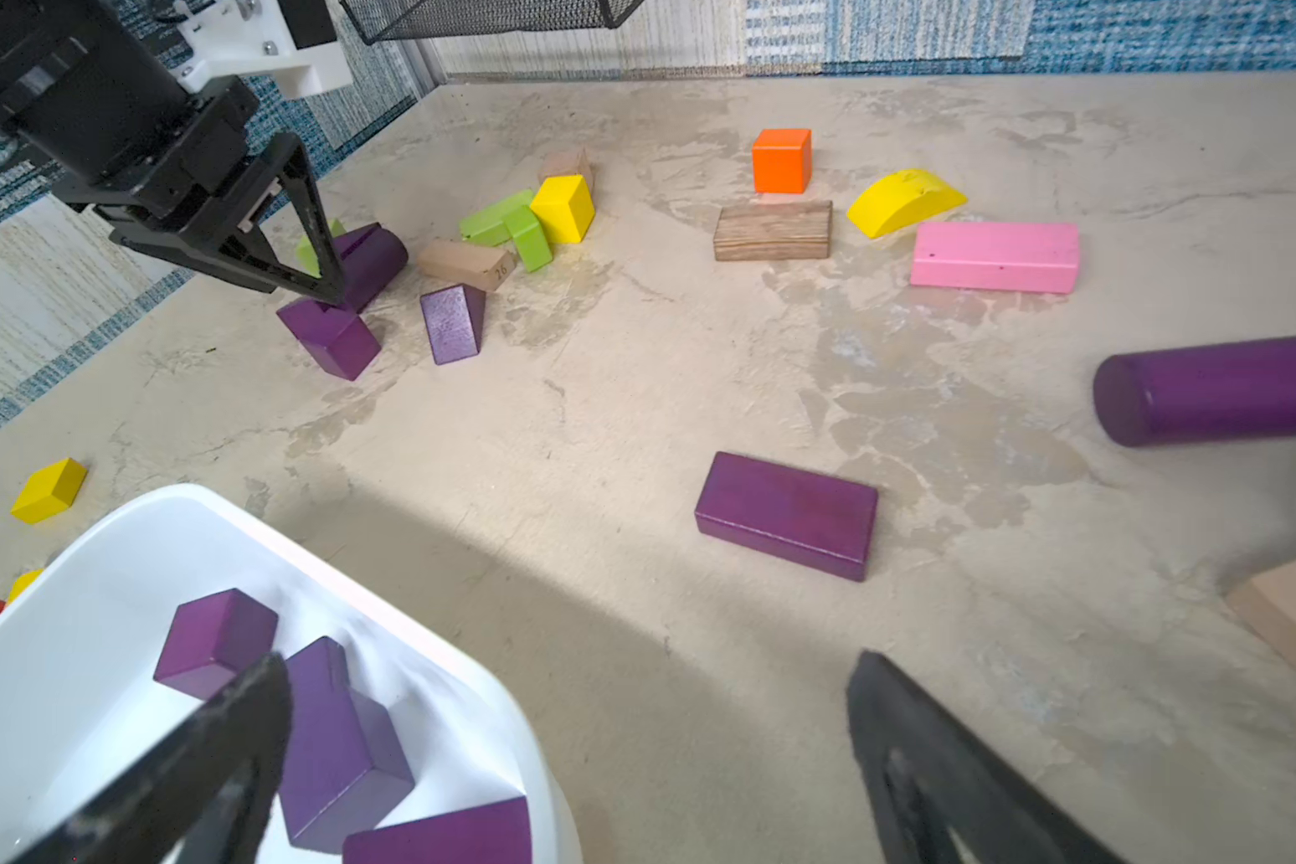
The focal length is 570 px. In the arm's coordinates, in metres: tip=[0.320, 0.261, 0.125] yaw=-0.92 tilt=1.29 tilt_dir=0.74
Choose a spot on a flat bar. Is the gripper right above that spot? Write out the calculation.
Flat bar: at (785, 516)
Where the gripper would land: (683, 837)
Error right in the image ~ 0.050 m
Error up in the image ~ 0.082 m
Image right, in the arm's axes = (cos(yaw), sin(yaw)) = (cos(-0.92), sin(-0.92)) = (0.606, -0.796)
Image up, in the arm's axes = (-sin(yaw), cos(yaw)) = (0.796, 0.606)
Move = error right * image right + error up * image up = 0.050 * (0.606, -0.796) + 0.082 * (0.796, 0.606) = (0.096, 0.010) m
New position = tip + move = (0.320, 0.261) + (0.096, 0.010) = (0.416, 0.271) m
Distance to move = sqrt(0.096**2 + 0.010**2) = 0.097 m
Lined up (within 0.02 m)? 0.097 >= 0.02, so no
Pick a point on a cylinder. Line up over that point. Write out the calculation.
Cylinder: at (1238, 386)
Where the gripper would land: (683, 837)
Error right in the image ~ 0.190 m
Error up in the image ~ 0.093 m
Image right, in the arm's axes = (cos(yaw), sin(yaw)) = (cos(-0.92), sin(-0.92)) = (0.606, -0.796)
Image up, in the arm's axes = (-sin(yaw), cos(yaw)) = (0.796, 0.606)
Move = error right * image right + error up * image up = 0.190 * (0.606, -0.796) + 0.093 * (0.796, 0.606) = (0.189, -0.095) m
New position = tip + move = (0.320, 0.261) + (0.189, -0.095) = (0.509, 0.166) m
Distance to move = sqrt(0.189**2 + (-0.095)**2) = 0.212 m
Already lined up (within 0.02 m)? 0.212 >= 0.02, so no
